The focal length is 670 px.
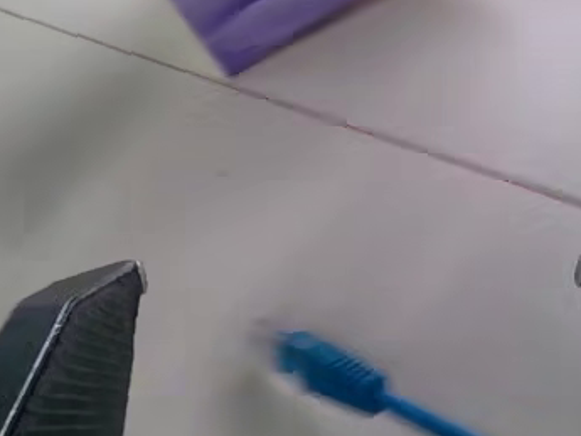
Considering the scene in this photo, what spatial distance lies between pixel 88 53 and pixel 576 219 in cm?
20.0

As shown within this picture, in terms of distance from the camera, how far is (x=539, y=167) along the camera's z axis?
174 millimetres

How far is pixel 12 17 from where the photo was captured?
12.42 inches

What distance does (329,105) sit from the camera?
0.21 metres

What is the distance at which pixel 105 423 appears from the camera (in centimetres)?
7.9

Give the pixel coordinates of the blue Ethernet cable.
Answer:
(430, 421)

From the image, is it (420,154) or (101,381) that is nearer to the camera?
(101,381)

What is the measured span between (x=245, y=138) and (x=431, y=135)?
5.9 centimetres

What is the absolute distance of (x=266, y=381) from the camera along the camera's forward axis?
152 mm

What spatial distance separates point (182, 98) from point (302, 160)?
60 mm

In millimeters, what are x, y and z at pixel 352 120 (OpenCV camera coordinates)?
(19, -30, 207)

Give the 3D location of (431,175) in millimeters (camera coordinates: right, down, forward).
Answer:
(38, -11, 182)

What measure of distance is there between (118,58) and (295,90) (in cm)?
8.3

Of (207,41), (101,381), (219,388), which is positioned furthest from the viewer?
(207,41)

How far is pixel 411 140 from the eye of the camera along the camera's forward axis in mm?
194

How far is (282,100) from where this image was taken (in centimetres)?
22.2

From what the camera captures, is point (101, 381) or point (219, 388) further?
point (219, 388)

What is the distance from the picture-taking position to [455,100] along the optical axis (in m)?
0.20
